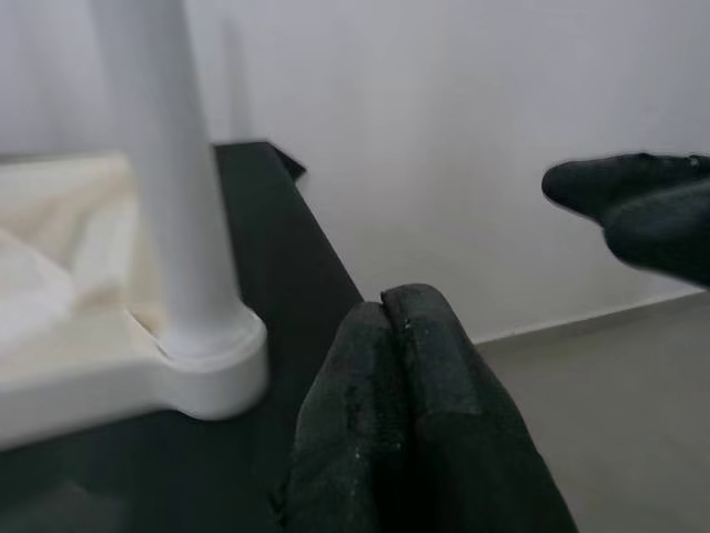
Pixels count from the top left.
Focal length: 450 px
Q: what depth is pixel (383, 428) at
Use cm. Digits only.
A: 6.0
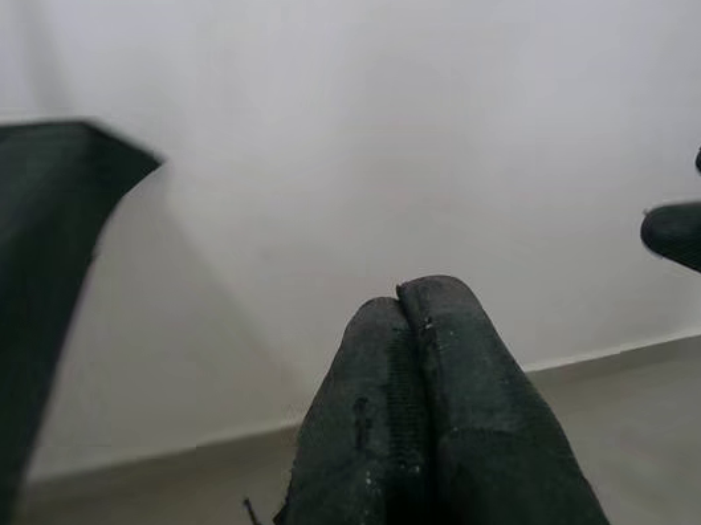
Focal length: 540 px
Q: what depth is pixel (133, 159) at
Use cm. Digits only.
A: 71.7
